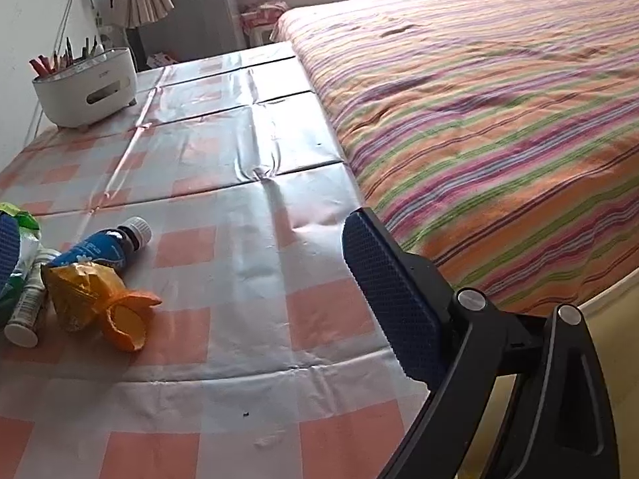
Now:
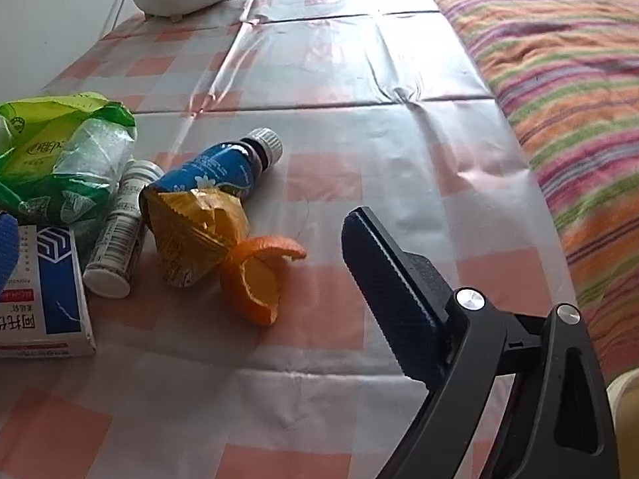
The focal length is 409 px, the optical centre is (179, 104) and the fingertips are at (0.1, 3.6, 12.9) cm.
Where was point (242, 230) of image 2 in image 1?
[116, 289]
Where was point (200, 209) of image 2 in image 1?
[79, 275]
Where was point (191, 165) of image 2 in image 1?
[75, 248]
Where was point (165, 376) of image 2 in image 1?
[66, 392]
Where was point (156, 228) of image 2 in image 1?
[52, 292]
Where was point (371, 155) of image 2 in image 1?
[224, 226]
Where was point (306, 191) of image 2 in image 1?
[170, 259]
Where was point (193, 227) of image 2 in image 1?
[75, 288]
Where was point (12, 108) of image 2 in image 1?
out of view
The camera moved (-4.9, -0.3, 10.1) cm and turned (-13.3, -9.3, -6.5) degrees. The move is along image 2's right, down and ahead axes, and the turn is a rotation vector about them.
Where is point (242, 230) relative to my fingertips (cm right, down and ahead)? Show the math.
In image 1: (116, 289)
Lens distortion: too large to triangulate
Estimated depth ≈ 22.2 cm
Right of the camera ≈ 3.6 cm
Down from the camera ≈ 7.2 cm
From the fingertips = (right, down, depth) - fingertips = (3.6, 7.2, 22.2) - (0.1, 3.6, 12.9) = (3.5, 3.6, 9.3) cm
Between the fingers? no
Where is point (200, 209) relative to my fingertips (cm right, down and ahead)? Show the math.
In image 1: (79, 275)
Lens distortion: too large to triangulate
Estimated depth ≈ 20.9 cm
Right of the camera = (x - centre x) · depth / focal length = (200 - 179) · 20.9 / 409 = 1.1 cm
Down from the camera = (y - centre y) · depth / focal length = (209 - 104) · 20.9 / 409 = 5.4 cm
From the fingertips = (right, down, depth) - fingertips = (1.1, 5.4, 20.9) - (0.1, 3.6, 12.9) = (1.0, 1.8, 8.0) cm
Between the fingers? no
